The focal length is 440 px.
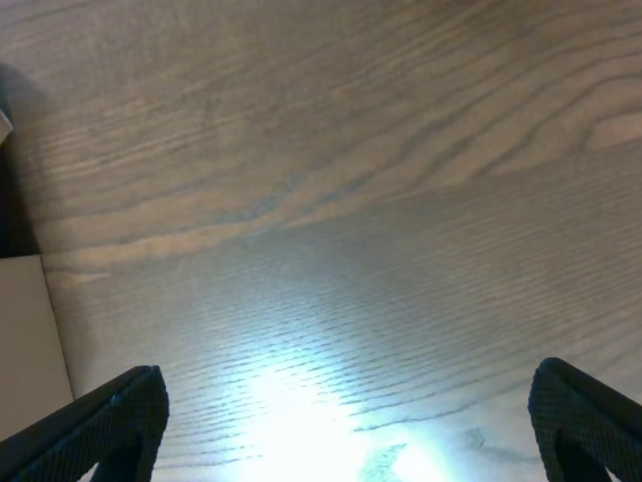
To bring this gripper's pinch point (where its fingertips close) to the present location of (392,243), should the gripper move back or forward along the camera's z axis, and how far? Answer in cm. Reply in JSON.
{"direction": "forward", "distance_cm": 21.7}

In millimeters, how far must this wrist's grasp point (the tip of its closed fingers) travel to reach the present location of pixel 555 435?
43

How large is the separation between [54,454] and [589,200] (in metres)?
0.326

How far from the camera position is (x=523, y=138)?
11.54 inches

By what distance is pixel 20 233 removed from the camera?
34.7 cm

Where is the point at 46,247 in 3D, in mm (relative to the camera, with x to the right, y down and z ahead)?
(-212, 5, 346)

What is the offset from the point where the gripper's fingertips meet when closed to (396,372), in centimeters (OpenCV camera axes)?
(5.2, 6.4, 22.7)

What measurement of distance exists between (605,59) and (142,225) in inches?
13.76

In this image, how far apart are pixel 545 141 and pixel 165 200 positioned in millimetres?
277

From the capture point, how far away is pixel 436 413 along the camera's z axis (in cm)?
32.1

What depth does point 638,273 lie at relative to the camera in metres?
0.292

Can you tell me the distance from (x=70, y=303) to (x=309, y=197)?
0.206 meters

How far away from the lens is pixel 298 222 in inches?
12.56

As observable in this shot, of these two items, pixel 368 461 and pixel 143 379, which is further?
pixel 368 461

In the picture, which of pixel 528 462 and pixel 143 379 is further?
pixel 528 462

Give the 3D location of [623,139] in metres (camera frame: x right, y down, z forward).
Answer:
(0.208, -0.070, 0.284)

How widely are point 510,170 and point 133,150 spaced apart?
274mm

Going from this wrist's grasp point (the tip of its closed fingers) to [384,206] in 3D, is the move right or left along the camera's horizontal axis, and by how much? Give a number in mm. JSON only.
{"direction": "right", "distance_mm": 41}

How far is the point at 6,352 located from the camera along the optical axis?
0.306 meters

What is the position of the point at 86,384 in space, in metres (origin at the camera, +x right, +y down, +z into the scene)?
(-0.186, 0.114, 0.354)

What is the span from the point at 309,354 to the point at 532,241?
0.597 feet

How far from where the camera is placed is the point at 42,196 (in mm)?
342

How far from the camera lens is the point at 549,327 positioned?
0.304 meters

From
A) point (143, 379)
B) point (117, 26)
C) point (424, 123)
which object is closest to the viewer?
point (143, 379)

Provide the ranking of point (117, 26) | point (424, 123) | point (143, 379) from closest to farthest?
point (143, 379)
point (424, 123)
point (117, 26)

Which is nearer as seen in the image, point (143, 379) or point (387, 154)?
point (143, 379)

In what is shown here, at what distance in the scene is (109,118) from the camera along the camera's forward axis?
0.329 metres
